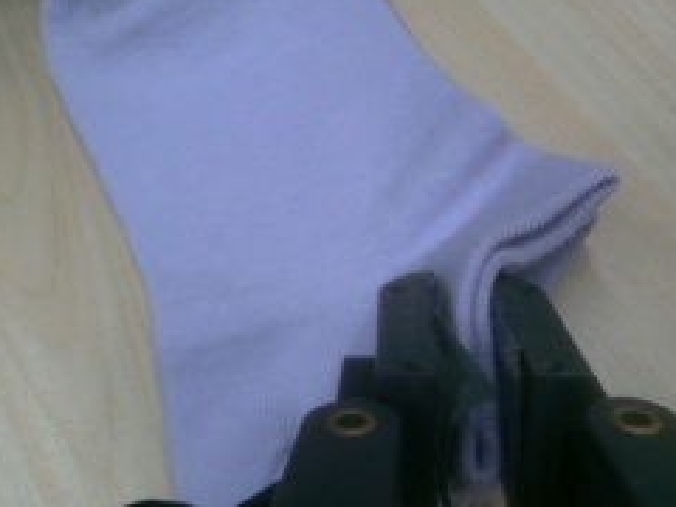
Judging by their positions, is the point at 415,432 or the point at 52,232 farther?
the point at 52,232

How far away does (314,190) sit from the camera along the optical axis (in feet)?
0.426

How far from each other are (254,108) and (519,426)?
10.6cm

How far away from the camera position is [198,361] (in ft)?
0.369

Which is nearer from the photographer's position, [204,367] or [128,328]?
[204,367]

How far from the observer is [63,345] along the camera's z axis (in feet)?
0.462

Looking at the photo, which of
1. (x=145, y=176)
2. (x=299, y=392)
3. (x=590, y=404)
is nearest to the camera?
(x=590, y=404)

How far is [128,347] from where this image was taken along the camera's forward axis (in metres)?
0.137

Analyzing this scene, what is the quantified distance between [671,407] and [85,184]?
0.142 metres

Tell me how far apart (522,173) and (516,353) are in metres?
0.049

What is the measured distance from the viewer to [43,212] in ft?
0.518

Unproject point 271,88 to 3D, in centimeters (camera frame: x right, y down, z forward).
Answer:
(-1.6, -4.0, 15.2)

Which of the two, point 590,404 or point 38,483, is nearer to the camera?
point 590,404

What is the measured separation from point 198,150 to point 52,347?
2.15 inches

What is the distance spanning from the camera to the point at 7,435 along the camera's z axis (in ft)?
0.439

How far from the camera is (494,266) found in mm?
94

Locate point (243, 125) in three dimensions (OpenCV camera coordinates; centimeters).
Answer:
(-2.2, -3.0, 14.8)

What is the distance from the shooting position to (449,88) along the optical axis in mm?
137

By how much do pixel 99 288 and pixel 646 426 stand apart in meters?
0.121

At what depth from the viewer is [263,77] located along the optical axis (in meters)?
0.155

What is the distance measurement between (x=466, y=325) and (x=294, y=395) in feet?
0.108

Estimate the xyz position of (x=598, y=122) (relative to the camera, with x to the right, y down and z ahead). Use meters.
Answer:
(0.061, -0.030, 0.138)

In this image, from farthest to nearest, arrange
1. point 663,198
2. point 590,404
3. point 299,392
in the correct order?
point 663,198 > point 299,392 > point 590,404
